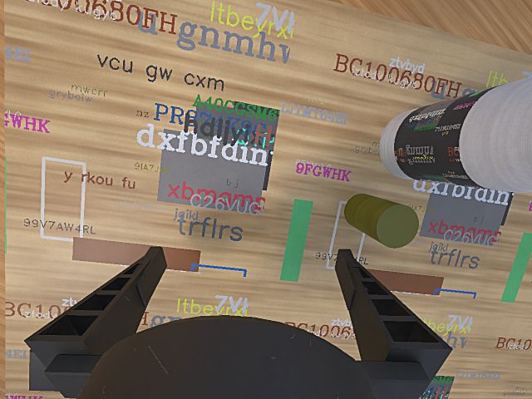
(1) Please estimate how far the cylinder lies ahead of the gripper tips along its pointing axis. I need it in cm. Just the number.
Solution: 0.6
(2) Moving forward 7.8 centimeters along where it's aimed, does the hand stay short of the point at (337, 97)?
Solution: nope
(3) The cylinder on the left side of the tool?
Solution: nope
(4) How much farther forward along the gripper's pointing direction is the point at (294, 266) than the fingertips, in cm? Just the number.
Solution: 2.3
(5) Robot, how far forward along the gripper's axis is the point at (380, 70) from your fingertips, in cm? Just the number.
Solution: 7.1
